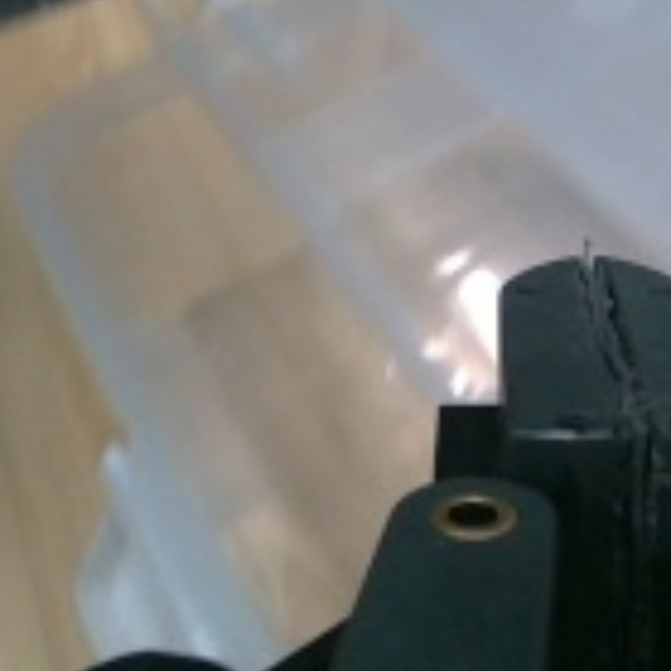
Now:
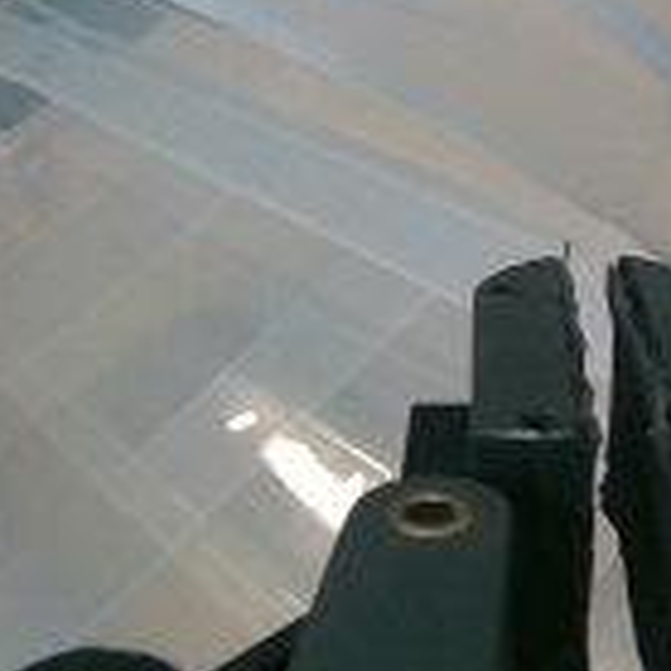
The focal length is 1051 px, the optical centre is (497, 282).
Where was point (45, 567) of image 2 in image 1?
[344, 369]
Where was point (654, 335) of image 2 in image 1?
on the gripper
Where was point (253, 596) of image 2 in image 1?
hidden
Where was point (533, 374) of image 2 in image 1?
on the gripper
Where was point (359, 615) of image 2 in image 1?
on the gripper
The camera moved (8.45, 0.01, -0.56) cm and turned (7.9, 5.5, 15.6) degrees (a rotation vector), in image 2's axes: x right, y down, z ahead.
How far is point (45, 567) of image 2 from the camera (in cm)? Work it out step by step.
In image 1: (344, 369)
Lens distortion: small
Without the rotation = (344, 369) rotated by (-7.9, -5.5, -15.6) degrees = (286, 573)
Parallax in x = 286 - 45 = 241 px
Pixels from centre = 286 - 497 = -211 px
Depth = (focal length * move right - pixels from centre * move ahead) / parallax = (1051 * 8.45 - (-211) * (-0.56)) / 241 = (8880.95 - 118.16) / 241 = 8762.79 / 241 = 36.4 cm
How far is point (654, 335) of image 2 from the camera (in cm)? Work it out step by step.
In image 1: it moves with the camera, so can't triangulate
Depth: about 9.2 cm
